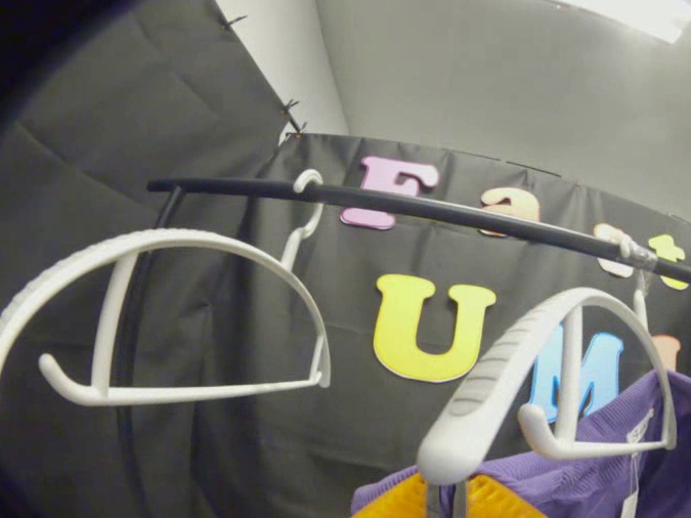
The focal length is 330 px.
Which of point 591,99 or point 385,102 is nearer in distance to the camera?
point 591,99

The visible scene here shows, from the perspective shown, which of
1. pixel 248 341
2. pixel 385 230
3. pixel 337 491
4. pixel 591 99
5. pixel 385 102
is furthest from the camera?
pixel 385 102

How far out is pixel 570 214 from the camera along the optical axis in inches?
38.90

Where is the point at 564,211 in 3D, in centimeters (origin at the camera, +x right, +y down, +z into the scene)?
(78.4, -23.0, 99.9)

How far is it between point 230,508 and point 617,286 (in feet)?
4.947

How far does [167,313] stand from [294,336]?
0.373 meters

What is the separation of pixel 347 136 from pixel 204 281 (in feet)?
2.707

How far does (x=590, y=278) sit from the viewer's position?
2.768 ft

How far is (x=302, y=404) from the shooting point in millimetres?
769

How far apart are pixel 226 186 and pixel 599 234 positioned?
1.206 m

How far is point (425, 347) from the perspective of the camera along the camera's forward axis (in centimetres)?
81.9

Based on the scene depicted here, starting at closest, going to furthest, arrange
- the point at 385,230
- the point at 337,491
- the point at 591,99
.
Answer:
the point at 337,491 < the point at 385,230 < the point at 591,99

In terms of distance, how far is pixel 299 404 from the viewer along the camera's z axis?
77.0 cm

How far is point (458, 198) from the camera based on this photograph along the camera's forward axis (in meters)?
1.070

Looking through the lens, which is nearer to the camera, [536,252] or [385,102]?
[536,252]

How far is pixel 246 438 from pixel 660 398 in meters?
0.909

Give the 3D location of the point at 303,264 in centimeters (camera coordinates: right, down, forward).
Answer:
(-12.9, 1.7, 99.0)

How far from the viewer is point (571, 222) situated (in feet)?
3.186

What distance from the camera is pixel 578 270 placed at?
34.08 inches

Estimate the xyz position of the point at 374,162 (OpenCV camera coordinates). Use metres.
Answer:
(0.088, -0.411, 1.178)

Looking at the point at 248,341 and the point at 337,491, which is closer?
the point at 337,491

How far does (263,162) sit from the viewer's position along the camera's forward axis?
121.7 cm

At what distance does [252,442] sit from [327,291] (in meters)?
0.533
